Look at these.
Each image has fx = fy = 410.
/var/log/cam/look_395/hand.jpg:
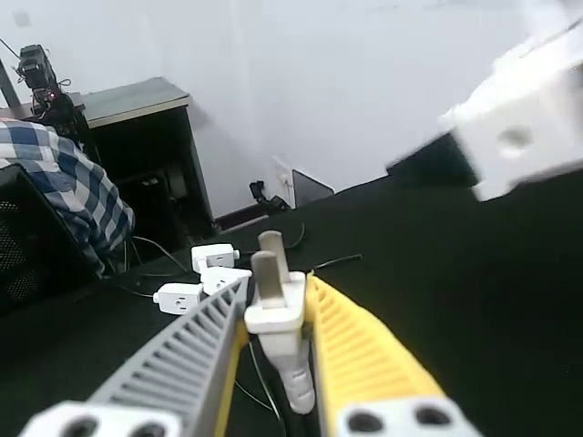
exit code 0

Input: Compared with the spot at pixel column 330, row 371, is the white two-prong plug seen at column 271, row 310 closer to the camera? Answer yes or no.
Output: No
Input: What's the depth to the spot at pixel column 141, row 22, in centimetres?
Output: Looks like 146.4 centimetres.
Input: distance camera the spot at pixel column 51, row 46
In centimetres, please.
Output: Roughly 138.2 centimetres from the viewpoint.
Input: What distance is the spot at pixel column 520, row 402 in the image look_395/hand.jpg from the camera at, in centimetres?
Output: 31.7 centimetres.
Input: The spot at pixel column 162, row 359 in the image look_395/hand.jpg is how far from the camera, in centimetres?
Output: The depth is 9.1 centimetres.
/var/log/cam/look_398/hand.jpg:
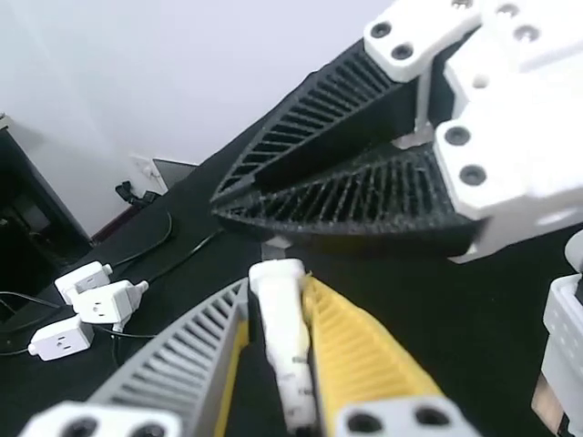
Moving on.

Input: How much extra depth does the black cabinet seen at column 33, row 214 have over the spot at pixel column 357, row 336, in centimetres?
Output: 135.4 centimetres more distance.
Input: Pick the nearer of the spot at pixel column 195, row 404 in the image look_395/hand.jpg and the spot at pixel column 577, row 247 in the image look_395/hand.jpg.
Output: The closer one is the spot at pixel column 195, row 404 in the image look_395/hand.jpg.
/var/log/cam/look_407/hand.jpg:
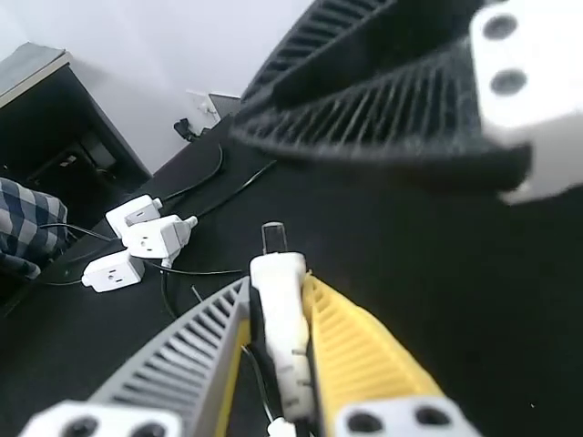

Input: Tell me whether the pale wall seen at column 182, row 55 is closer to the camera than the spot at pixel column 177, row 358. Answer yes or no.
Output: No
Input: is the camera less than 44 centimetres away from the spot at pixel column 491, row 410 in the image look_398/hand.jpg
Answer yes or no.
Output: Yes
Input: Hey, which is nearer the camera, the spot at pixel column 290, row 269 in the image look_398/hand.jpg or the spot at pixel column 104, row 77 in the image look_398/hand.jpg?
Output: It's the spot at pixel column 290, row 269 in the image look_398/hand.jpg.
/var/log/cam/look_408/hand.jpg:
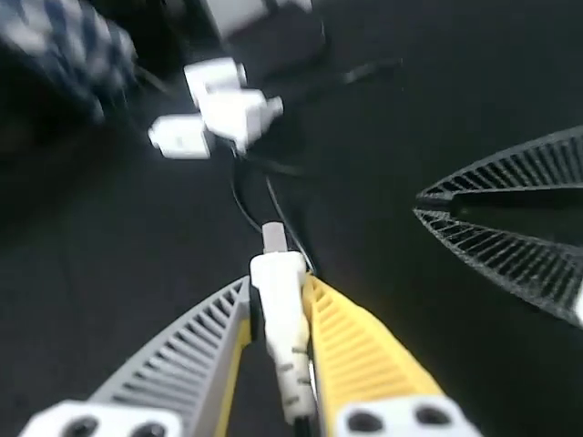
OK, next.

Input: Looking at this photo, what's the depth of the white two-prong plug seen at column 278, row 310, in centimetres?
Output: Depth: 11.6 centimetres.
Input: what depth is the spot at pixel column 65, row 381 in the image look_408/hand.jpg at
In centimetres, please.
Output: Close to 26.7 centimetres.
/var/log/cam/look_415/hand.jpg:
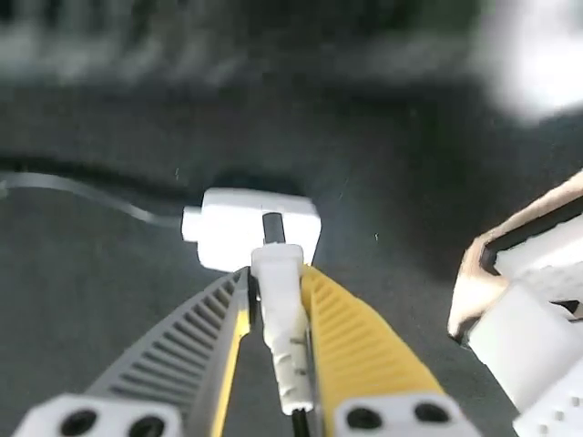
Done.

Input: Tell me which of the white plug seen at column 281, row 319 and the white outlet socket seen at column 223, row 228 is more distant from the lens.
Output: The white outlet socket.
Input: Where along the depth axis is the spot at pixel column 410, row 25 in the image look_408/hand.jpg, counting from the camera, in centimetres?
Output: Estimated at 35.1 centimetres.
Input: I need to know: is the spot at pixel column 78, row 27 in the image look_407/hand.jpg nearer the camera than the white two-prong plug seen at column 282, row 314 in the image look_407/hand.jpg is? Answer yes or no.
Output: No
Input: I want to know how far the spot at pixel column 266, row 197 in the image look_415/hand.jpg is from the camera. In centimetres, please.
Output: 18.2 centimetres, roughly.
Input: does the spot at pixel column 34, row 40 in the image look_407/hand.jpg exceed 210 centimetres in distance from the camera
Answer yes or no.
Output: No
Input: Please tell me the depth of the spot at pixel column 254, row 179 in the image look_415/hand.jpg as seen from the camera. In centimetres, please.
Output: Approximately 18.6 centimetres.
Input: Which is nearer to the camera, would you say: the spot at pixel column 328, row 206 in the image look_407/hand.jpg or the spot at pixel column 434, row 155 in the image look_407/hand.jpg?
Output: The spot at pixel column 434, row 155 in the image look_407/hand.jpg is nearer the lens.
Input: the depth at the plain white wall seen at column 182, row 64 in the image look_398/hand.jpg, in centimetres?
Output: Around 107.1 centimetres.
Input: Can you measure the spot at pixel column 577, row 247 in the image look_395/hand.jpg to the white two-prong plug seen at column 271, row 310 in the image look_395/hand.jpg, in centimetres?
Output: approx 48.7 centimetres
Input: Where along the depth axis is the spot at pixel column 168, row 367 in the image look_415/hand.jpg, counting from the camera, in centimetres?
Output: It's 8.6 centimetres away.
